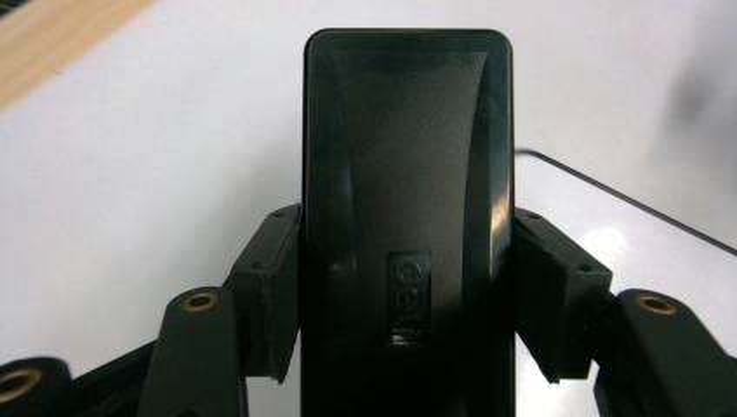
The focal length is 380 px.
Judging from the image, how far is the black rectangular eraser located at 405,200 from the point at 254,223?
Roughly 12.4cm in a straight line.
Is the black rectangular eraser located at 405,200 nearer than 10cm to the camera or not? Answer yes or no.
Yes
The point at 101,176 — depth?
Close to 19.5cm.
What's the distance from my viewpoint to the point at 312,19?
About 25.1cm from the camera.
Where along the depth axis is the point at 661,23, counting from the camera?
Its depth is about 26.7cm.
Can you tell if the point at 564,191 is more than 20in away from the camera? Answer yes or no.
No
